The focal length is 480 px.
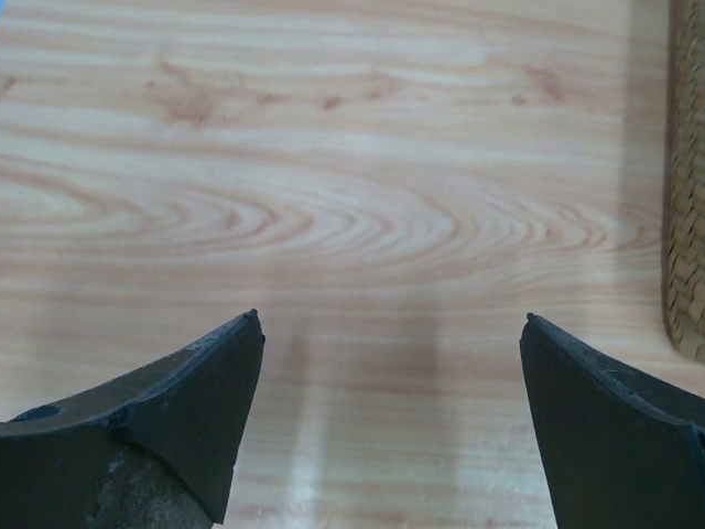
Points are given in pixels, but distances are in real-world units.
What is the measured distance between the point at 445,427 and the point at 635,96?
19.8cm

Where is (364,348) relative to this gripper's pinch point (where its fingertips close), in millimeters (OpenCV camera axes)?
(-8, 17, 57)

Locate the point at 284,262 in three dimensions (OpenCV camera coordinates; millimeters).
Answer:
(-30, -1, 219)

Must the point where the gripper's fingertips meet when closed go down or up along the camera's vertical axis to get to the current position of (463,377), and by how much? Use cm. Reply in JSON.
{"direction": "down", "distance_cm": 2.9}

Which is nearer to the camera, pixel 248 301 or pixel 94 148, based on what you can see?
pixel 248 301

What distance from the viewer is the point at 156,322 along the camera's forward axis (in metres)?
0.213

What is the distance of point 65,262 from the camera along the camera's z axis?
22.3 centimetres

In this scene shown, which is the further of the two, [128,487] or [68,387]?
[68,387]

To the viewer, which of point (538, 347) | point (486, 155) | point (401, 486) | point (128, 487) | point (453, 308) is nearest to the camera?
point (128, 487)

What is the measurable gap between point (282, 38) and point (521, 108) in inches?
5.18

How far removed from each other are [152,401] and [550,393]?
92 millimetres

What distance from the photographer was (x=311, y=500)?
0.188 m

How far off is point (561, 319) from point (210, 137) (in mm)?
187

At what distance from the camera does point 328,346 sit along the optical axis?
207 millimetres

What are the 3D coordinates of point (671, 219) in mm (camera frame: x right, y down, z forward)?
(150, -21, 210)

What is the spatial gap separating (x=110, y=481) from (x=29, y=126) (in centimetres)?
23.4

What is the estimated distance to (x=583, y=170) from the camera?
0.746 feet

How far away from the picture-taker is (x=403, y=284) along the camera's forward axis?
214 millimetres

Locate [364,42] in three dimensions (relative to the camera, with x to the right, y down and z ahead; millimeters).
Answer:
(7, -118, 255)

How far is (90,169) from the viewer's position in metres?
0.238

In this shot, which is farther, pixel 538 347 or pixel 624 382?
pixel 538 347

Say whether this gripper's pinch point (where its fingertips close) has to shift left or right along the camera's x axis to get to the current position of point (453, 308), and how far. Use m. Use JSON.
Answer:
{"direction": "right", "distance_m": 0.032}

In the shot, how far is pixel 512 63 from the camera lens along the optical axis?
0.814 feet

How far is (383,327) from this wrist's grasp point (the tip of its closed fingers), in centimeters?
6.0

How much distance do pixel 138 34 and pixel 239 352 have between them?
213mm

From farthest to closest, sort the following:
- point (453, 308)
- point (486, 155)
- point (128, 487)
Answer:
point (486, 155) > point (453, 308) > point (128, 487)

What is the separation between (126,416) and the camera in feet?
0.251
